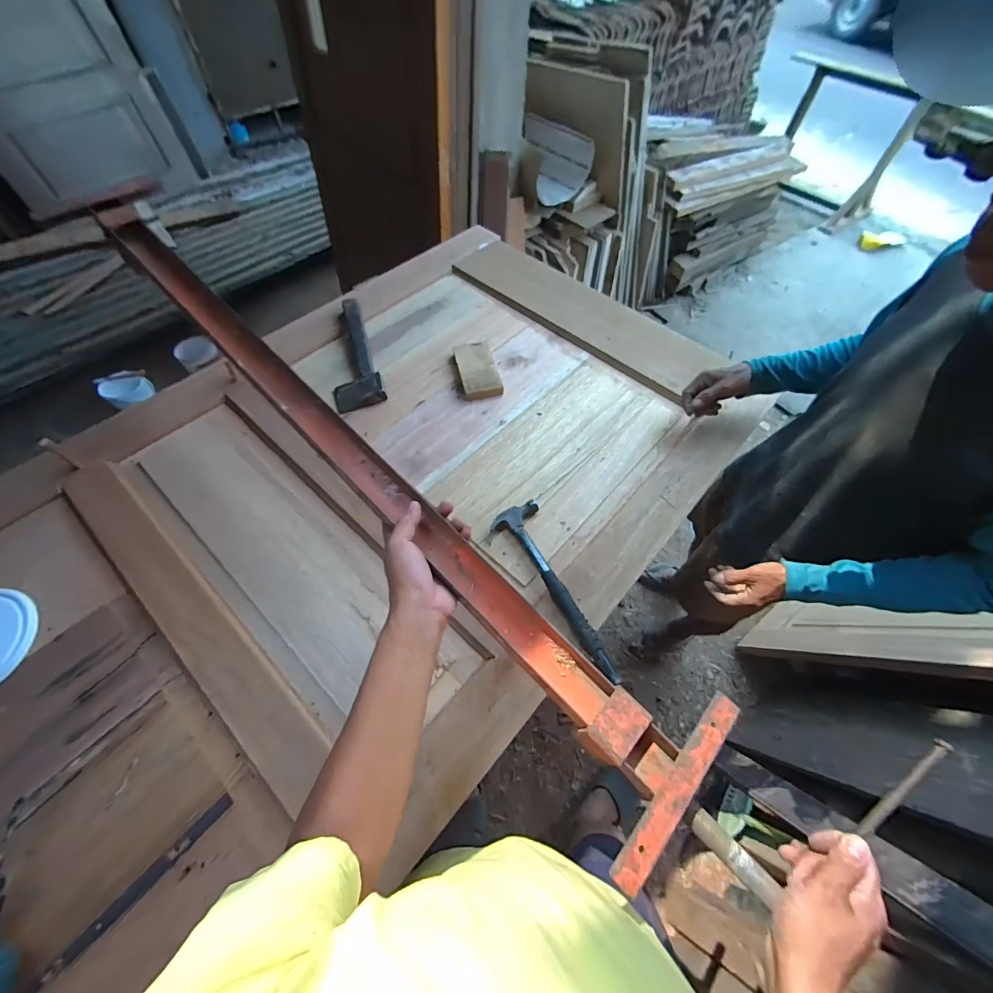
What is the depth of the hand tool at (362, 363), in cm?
98.8
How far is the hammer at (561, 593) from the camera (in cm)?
70.4
